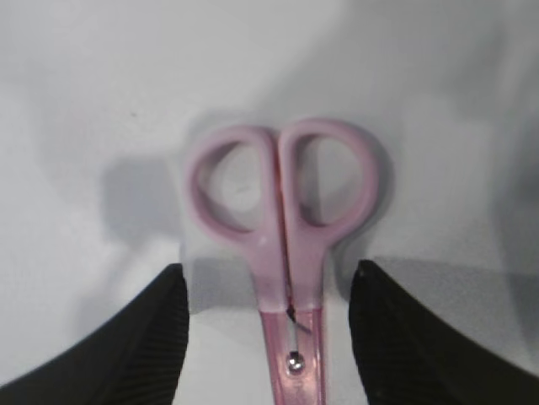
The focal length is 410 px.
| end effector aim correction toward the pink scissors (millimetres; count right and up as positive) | (+5, +7) |
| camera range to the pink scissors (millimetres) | 120 |
